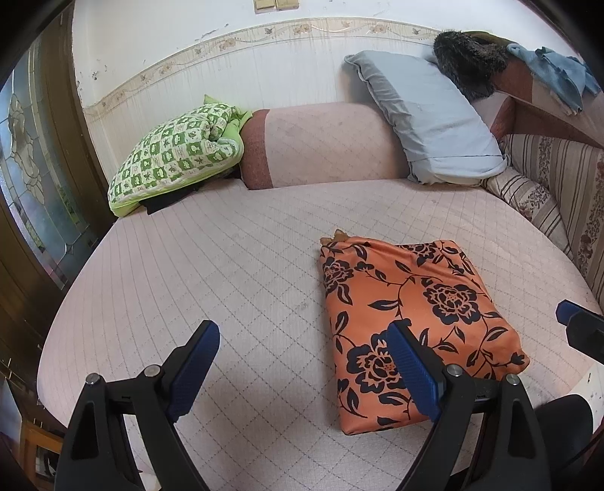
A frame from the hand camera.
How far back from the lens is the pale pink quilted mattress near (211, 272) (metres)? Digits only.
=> 0.413
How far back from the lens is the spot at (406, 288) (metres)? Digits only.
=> 0.264
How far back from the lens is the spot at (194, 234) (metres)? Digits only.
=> 0.516
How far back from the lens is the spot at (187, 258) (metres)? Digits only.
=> 0.451
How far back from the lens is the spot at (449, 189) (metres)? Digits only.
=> 0.551
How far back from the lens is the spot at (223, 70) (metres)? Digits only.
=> 0.660
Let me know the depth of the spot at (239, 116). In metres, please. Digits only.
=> 0.697
